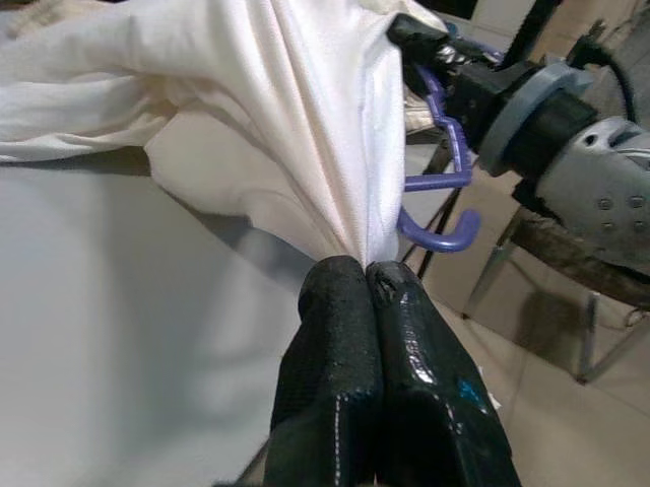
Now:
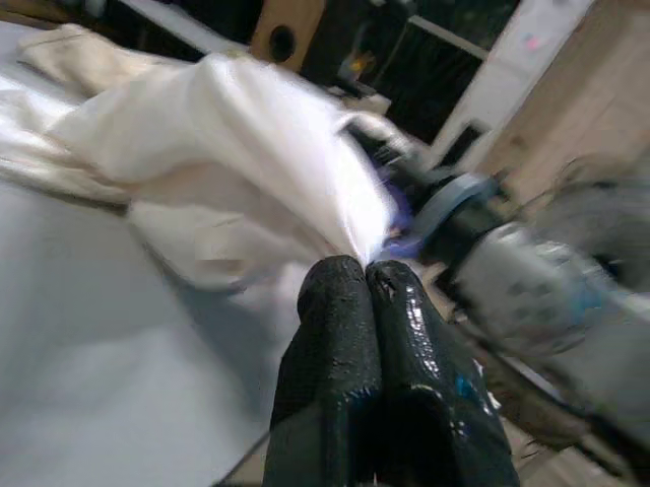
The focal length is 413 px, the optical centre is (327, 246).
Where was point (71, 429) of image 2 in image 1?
[122, 388]
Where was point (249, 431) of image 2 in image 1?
hidden
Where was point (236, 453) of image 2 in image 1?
hidden
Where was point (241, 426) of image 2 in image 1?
hidden
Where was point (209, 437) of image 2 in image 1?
[259, 373]
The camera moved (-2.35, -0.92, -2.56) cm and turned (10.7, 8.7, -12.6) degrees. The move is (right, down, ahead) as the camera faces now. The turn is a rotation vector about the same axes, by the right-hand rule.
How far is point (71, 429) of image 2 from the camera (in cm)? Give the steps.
Same point in image 1: (122, 388)
Lens distortion: small
Corrected for the turn = (122, 388) rotated by (-10.7, -8.7, 12.6) degrees = (-26, 434)
Shift in x = -26 - 71 = -97 px
Pixels from centre = -26 - 327 = -353 px
Depth = (focal length × move right - pixels from centre × move ahead) / shift = (413 × (-2.35) - (-353) × (-2.56)) / (-97) = (-970.55 - 903.68) / (-97) = -1874.23 / (-97) = 19.3 cm
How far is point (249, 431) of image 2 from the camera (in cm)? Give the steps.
Same point in image 1: hidden, so can't triangulate
Estimated depth ≈ 24.0 cm
